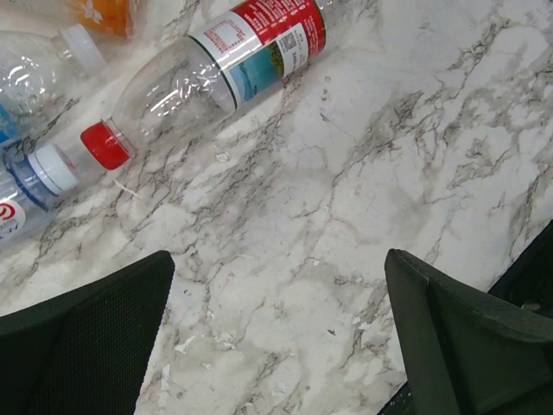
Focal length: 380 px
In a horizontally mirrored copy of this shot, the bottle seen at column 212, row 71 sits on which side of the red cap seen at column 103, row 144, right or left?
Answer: left
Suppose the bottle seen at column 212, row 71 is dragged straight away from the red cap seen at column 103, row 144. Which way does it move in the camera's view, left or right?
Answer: right
